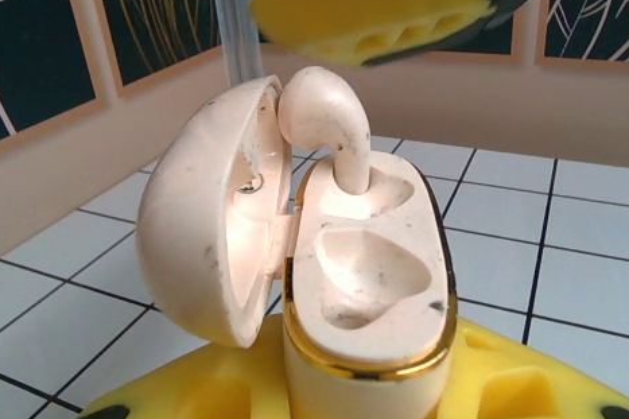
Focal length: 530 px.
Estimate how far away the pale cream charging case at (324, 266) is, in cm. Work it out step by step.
Real size ≈ 5.0 cm
Opposite edges: (184, 128), (444, 385)
Size in pixels = √((444 − 184)² + (385 − 128)²) = 366 px
Distance from the camera = focal length × real size / size in pixels = 530 × 5.0 / 366 = 7.2 cm
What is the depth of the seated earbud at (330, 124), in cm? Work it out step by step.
Real size ≈ 1.9 cm
Opposite edges: (287, 85), (368, 158)
Size in pixels = √((368 − 287)² + (158 − 85)²) = 109 px
Distance from the camera = focal length × real size / size in pixels = 530 × 1.9 / 109 = 9.2 cm
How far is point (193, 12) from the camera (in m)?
0.757
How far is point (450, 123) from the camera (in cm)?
76.8
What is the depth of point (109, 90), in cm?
63.7
